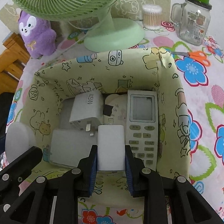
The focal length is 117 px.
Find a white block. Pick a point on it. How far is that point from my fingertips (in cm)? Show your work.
Where the fingertips would meet: at (111, 151), depth ≈ 12.9 cm
White block: at (111, 146), depth ≈ 10.4 cm
Ahead = object depth - fingertip depth = 10.4 - 12.9 = -2.5 cm
Right of the fingertips ≈ -0.1 cm
Down from the fingertips ≈ -1.2 cm
Straight-line distance = √(ahead² + right² + down²) = √((-2.5)² + (-0.1)² + (-1.2)²) = 2.8 cm
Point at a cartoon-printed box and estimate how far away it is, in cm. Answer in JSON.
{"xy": [168, 80], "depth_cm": 10.9}
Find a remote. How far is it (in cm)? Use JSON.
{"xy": [142, 122], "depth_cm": 14.9}
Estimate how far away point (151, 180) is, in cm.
6.6
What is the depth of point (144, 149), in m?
0.141
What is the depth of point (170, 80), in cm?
10.4
